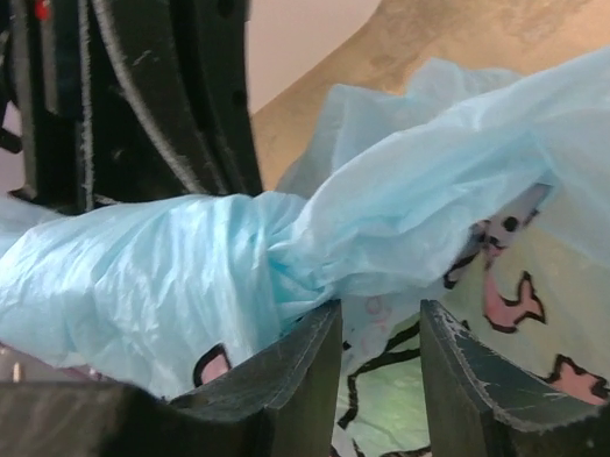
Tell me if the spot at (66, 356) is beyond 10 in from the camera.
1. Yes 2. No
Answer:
2.
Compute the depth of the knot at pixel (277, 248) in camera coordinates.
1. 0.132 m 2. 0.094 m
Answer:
1.
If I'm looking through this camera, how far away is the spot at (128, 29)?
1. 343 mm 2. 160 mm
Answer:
2.
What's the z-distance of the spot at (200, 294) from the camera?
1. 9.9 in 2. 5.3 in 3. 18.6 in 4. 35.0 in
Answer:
2.
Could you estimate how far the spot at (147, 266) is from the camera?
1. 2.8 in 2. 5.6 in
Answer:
2.
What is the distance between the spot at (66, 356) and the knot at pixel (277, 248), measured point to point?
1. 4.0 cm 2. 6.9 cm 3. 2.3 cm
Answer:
2.
